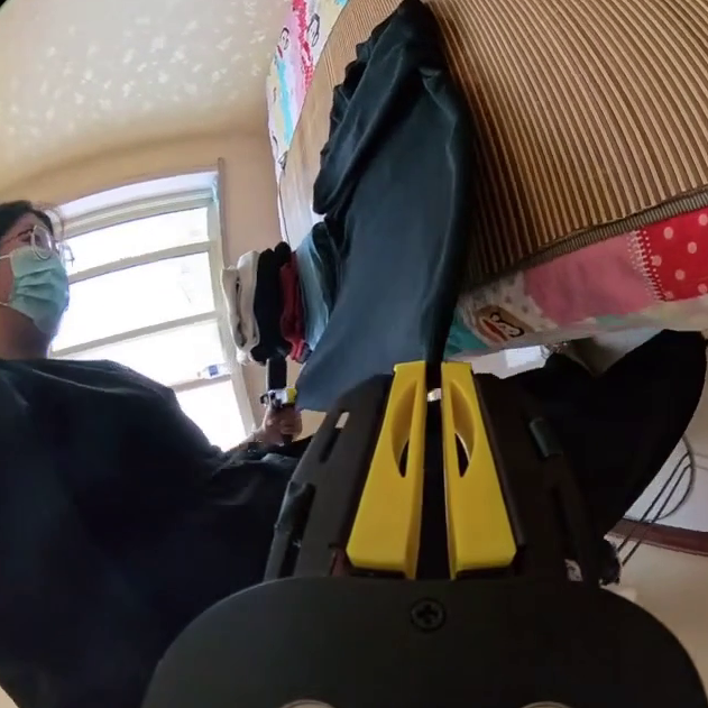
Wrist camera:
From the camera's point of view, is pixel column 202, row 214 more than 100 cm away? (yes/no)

yes

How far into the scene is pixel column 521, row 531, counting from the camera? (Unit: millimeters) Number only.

55

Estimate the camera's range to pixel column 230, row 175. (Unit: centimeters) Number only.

182.5

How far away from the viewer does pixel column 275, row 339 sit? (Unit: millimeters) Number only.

1017

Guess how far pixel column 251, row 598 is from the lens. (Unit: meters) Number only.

0.048

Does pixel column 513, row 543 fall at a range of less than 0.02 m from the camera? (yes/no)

no

